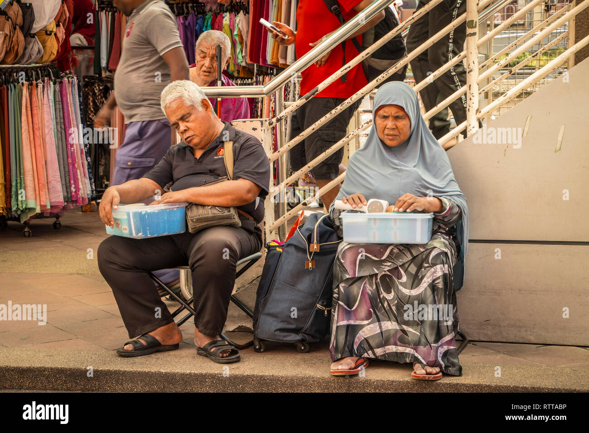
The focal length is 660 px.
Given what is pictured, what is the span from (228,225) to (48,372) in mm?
1125

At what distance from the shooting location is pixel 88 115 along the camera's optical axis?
784 centimetres

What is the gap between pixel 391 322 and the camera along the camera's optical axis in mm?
3059

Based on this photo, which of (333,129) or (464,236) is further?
(333,129)

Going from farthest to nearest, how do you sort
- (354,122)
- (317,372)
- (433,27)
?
(354,122) → (433,27) → (317,372)

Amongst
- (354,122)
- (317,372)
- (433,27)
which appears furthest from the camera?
(354,122)

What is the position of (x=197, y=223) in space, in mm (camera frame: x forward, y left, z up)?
(3275, 477, -35)

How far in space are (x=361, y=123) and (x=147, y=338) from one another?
4.44 metres

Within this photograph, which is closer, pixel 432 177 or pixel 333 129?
pixel 432 177

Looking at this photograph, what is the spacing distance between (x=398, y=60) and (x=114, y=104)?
6.30ft

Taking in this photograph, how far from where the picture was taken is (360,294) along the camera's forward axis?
10.2 feet

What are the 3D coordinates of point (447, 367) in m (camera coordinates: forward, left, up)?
(2.97, -0.68, -0.67)

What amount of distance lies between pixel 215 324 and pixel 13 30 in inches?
168

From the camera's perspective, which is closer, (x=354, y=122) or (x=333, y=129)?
(x=333, y=129)

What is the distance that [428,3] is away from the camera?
3.53 m

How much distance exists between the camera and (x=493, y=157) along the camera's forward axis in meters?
3.43

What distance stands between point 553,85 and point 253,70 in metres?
4.25

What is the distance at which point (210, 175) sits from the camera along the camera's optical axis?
11.4 ft

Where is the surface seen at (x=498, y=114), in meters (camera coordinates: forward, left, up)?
(6.19, -1.90, 0.95)

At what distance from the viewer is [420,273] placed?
119 inches

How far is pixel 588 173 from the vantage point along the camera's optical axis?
332 centimetres
